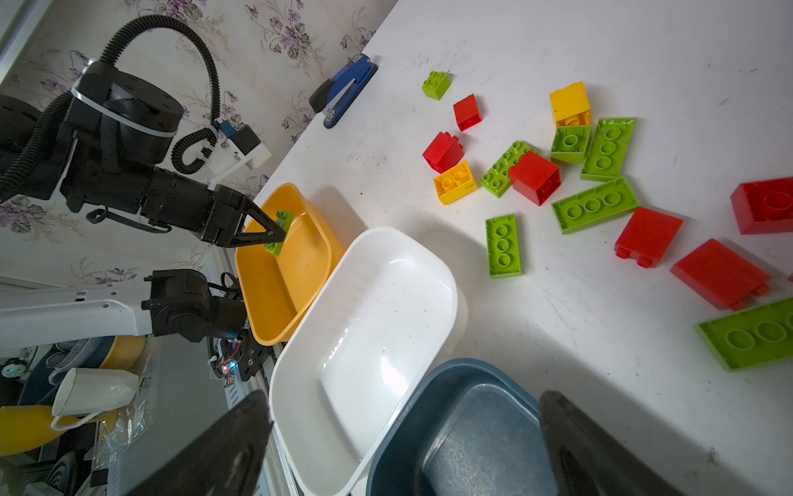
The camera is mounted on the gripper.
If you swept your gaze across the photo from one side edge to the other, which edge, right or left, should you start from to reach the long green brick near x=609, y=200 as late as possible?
left

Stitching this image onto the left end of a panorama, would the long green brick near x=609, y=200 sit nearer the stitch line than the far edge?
yes

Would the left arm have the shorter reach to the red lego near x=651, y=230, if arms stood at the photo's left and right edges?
no

